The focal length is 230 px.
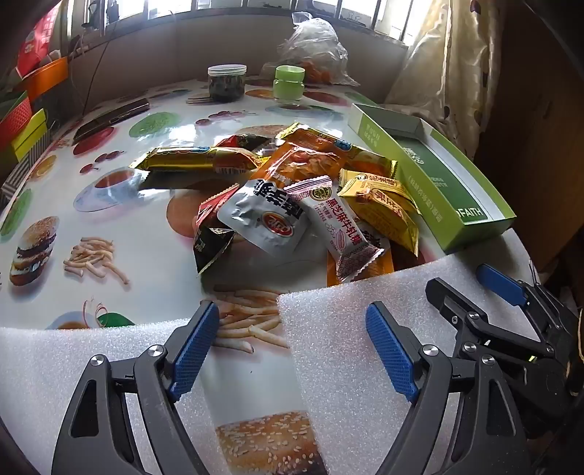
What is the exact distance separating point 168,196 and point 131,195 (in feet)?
0.14

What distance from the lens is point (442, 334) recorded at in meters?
0.12

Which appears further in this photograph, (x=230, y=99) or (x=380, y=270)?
(x=230, y=99)

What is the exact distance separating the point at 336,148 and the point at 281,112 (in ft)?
0.55

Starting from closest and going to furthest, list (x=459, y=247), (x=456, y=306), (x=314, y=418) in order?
1. (x=314, y=418)
2. (x=456, y=306)
3. (x=459, y=247)

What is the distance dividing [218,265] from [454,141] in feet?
2.44

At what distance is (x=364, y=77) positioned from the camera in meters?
0.58

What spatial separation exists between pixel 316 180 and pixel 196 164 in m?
0.10

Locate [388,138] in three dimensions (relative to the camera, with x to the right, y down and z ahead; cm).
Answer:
(11.2, -12.3, 22.1)

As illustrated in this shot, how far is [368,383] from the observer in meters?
0.09

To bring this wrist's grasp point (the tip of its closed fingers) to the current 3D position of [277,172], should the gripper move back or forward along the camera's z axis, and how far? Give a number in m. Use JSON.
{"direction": "forward", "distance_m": 0.026}

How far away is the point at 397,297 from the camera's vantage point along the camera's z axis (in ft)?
0.41

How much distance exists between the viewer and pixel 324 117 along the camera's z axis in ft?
1.00

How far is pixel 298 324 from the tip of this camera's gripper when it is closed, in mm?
29

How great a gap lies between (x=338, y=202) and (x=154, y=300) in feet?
0.43

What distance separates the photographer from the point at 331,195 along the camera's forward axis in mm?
141

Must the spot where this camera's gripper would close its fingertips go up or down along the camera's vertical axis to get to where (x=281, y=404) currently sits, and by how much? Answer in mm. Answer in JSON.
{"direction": "down", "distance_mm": 46}

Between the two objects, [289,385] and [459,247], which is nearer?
[289,385]

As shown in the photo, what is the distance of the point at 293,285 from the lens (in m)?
0.14

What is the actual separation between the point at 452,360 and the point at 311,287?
92mm

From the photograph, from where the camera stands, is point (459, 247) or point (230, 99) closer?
point (459, 247)

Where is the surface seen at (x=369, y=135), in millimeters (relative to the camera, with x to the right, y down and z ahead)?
(103, -144, 256)

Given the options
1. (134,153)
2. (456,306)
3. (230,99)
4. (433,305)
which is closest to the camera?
(456,306)

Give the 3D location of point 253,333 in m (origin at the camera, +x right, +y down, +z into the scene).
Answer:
(-0.020, 0.048, 0.115)

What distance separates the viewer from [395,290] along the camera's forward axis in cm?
12.7

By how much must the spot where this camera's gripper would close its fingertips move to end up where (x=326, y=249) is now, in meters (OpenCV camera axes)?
(0.025, -0.032, 0.025)

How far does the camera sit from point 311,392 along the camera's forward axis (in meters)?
0.09
